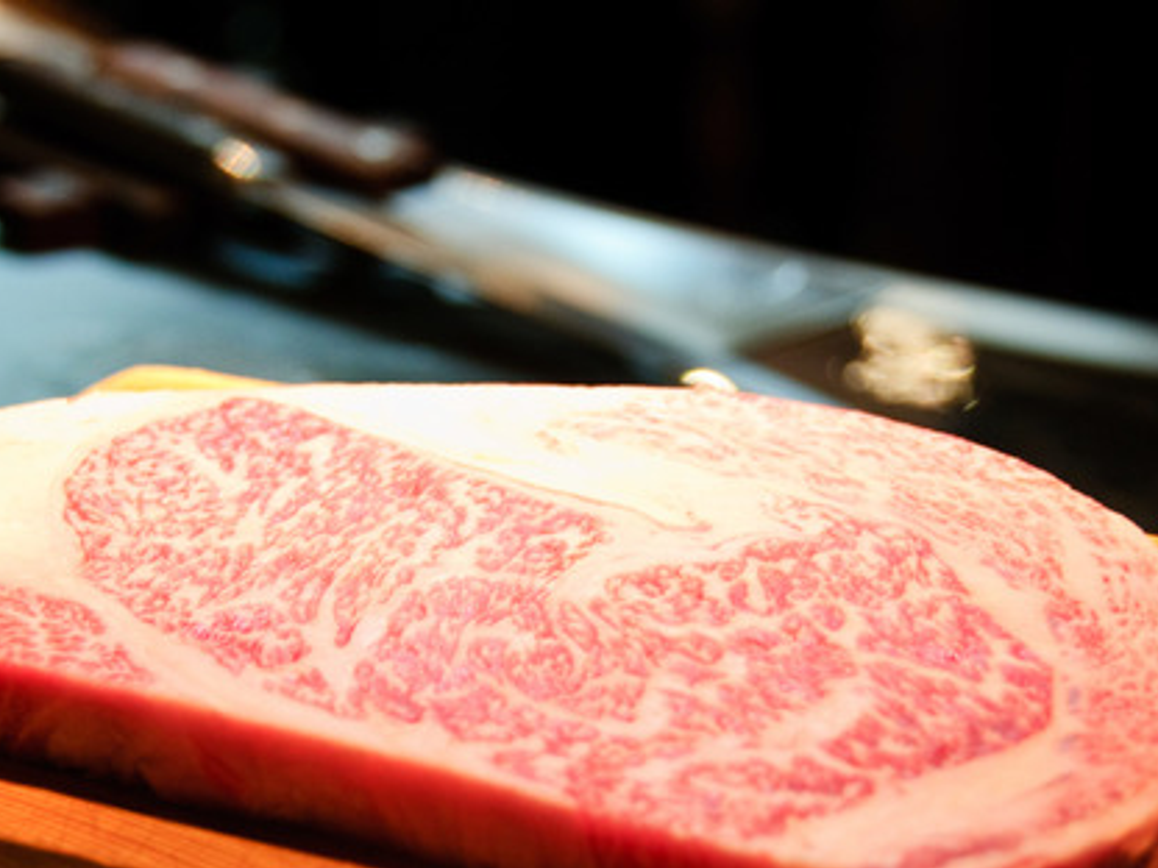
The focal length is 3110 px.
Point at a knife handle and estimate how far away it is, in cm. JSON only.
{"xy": [276, 118], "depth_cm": 75.5}
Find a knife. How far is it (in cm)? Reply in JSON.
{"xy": [343, 193], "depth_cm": 73.8}
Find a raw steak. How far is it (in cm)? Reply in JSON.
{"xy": [502, 644], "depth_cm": 46.2}
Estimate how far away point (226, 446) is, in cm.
51.3
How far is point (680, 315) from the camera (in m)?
0.690
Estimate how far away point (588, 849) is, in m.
0.433
